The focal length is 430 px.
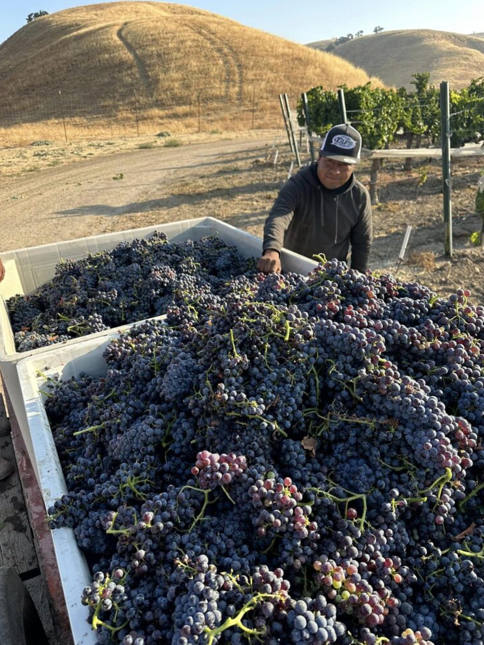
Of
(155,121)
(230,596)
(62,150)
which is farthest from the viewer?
(155,121)

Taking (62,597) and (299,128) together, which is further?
(299,128)

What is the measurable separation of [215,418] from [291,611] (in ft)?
1.97

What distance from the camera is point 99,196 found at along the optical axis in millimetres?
12278

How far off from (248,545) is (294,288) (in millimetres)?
1183

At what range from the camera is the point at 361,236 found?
378cm

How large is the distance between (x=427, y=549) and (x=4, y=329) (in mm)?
2490

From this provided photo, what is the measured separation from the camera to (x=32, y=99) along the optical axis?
1427 inches

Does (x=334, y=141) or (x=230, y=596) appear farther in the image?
(x=334, y=141)

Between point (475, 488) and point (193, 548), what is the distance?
89cm

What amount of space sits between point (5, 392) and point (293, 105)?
41377 millimetres

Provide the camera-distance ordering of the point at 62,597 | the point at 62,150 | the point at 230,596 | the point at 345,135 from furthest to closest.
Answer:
1. the point at 62,150
2. the point at 345,135
3. the point at 62,597
4. the point at 230,596

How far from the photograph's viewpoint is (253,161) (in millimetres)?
16317

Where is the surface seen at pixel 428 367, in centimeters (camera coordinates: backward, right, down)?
(-156, 68, 16)

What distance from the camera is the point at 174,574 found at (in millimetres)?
1128

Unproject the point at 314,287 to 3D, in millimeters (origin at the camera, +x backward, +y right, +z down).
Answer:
(-1968, 336, -160)

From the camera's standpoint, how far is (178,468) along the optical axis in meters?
1.46

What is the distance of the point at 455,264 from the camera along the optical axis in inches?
268

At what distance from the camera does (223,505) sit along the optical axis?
4.37 ft

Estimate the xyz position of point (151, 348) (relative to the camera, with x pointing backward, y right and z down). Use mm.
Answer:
(-1912, -404, 115)

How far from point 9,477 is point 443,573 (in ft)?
8.26

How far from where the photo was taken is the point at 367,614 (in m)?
1.08

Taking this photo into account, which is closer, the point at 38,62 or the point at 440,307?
the point at 440,307
